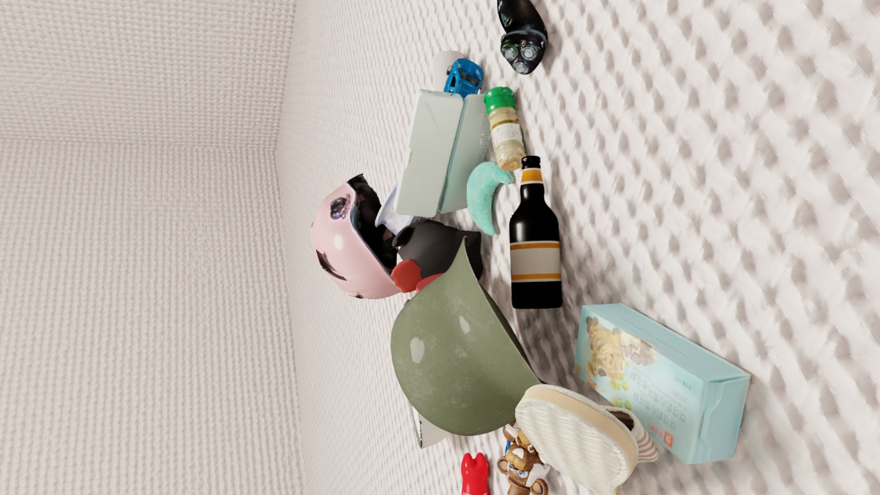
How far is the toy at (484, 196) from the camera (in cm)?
90.9
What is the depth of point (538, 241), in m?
0.72
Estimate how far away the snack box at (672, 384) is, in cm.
56.6
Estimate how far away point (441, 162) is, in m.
0.89
